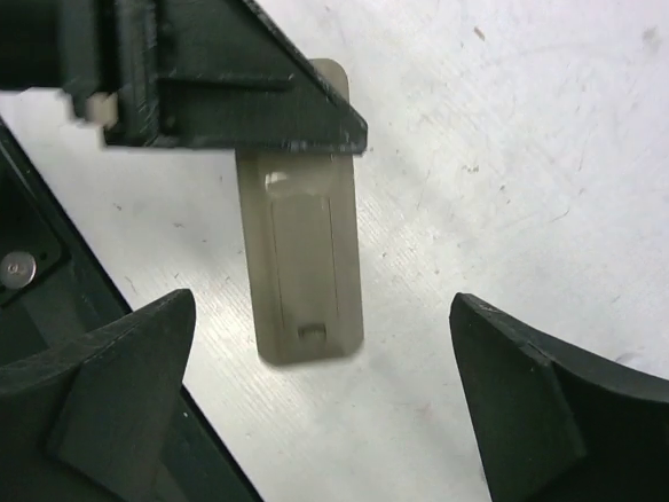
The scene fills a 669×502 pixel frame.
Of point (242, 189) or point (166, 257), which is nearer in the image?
point (242, 189)

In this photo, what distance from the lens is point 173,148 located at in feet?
0.500

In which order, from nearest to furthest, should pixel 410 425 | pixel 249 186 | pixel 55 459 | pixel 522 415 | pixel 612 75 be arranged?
pixel 55 459
pixel 522 415
pixel 249 186
pixel 410 425
pixel 612 75

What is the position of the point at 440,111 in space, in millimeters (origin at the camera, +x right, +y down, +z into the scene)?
(81, -107, 345)

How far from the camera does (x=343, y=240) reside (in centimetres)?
18.6

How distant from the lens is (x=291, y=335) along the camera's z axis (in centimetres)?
18.9

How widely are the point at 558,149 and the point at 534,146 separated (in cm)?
1.7

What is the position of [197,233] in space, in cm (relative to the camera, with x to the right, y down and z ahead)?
(-10.4, -1.4, 34.3)

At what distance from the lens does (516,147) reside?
0.336 meters

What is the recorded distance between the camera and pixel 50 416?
7.3cm

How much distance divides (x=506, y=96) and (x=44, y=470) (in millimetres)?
359

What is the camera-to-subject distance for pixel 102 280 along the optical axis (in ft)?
1.127

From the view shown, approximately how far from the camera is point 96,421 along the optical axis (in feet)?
0.287

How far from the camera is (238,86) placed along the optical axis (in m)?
0.158

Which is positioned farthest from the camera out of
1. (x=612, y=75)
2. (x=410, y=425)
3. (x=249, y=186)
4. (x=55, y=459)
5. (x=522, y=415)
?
(x=612, y=75)

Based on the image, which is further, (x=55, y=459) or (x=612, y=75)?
(x=612, y=75)

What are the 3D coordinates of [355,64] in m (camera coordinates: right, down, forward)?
(0.017, -0.148, 0.356)

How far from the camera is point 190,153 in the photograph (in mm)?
354

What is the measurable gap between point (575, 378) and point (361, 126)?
121mm

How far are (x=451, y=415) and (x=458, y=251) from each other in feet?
0.373

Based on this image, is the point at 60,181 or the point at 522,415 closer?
the point at 522,415

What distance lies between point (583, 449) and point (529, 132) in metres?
0.308

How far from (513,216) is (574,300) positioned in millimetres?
72
